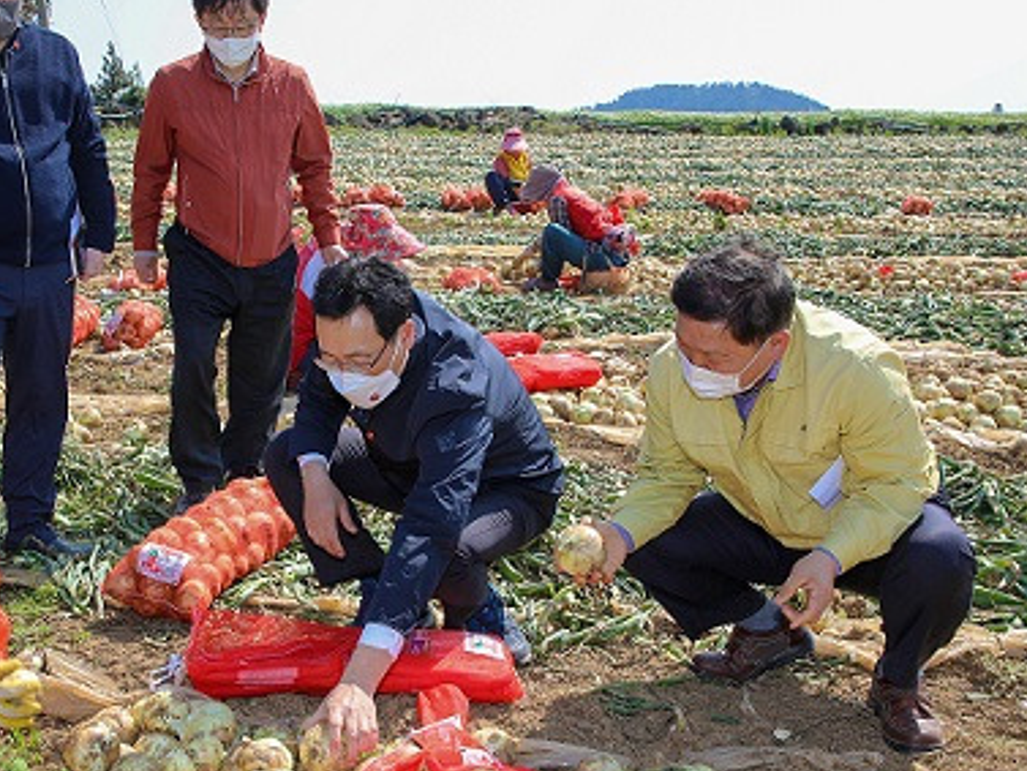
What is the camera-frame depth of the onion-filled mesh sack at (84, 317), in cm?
874.2
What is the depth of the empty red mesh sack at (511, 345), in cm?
797.7
